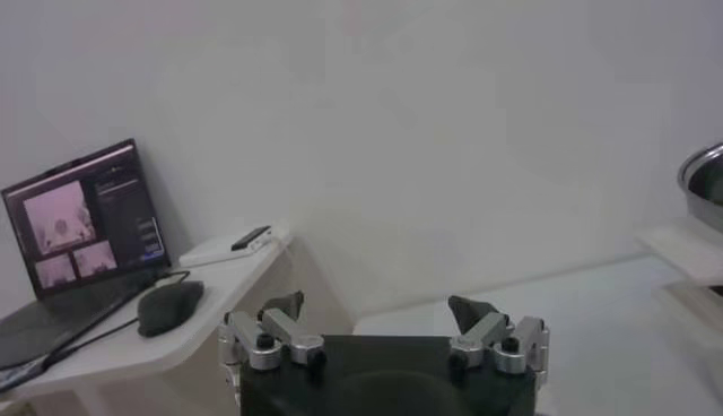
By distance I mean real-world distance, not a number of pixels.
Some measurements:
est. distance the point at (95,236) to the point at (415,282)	62.9 centimeters
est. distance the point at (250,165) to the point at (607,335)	59.6 centimeters
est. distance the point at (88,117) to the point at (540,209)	82.5 centimeters
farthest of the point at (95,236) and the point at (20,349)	the point at (95,236)
